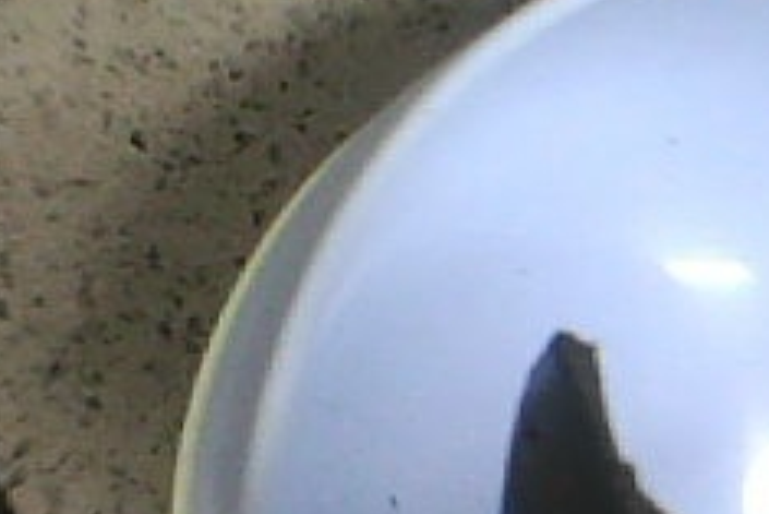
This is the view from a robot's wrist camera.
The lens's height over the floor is 24.2 centimetres.
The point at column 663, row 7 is 6.3 centimetres above the floor.
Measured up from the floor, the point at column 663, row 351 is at 1.6 centimetres.
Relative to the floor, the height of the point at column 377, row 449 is 2.7 centimetres.
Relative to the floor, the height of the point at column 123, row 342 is 0.0 centimetres.
